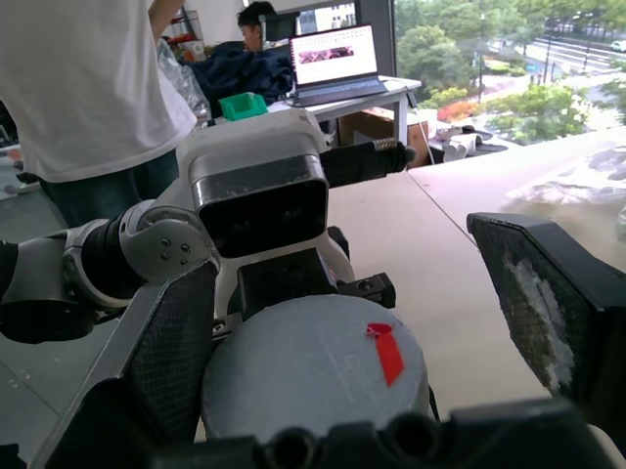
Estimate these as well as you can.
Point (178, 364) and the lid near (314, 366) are 2.7 cm apart.
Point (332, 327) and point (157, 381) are 4.3 cm apart.
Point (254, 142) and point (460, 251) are 36.4 cm apart.
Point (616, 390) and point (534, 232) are 2.9 cm apart.
